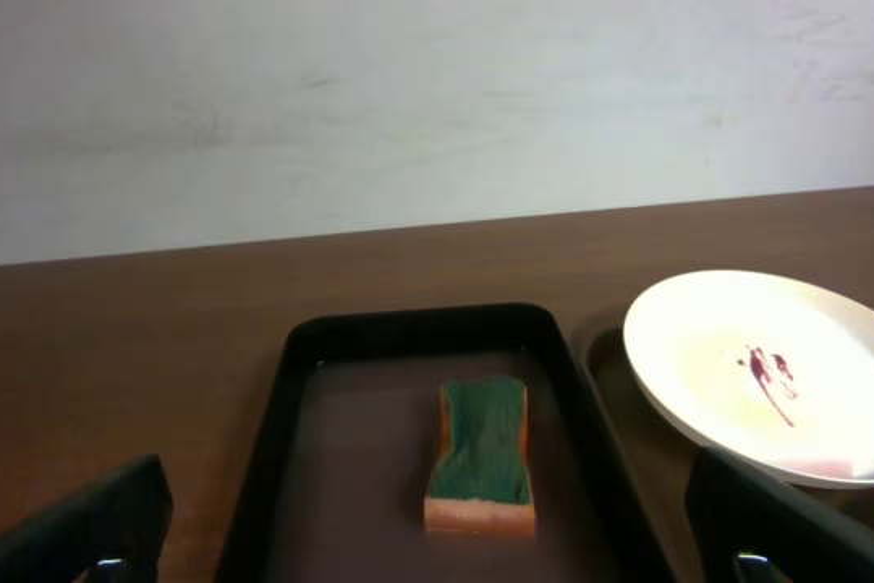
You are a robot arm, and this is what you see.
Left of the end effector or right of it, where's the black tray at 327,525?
From what I can see, left.
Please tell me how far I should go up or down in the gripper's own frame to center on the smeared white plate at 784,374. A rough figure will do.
Go 13 cm down.
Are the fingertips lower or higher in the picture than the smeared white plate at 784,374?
In the picture, the fingertips appear lower than the smeared white plate at 784,374.
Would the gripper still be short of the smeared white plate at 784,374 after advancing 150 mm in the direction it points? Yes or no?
yes
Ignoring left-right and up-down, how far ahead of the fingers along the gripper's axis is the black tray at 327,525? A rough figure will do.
Close to 12 cm.
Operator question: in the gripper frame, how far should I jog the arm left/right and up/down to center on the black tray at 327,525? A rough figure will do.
It's 6 cm left and 16 cm down.
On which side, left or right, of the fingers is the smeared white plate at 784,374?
Should be right.
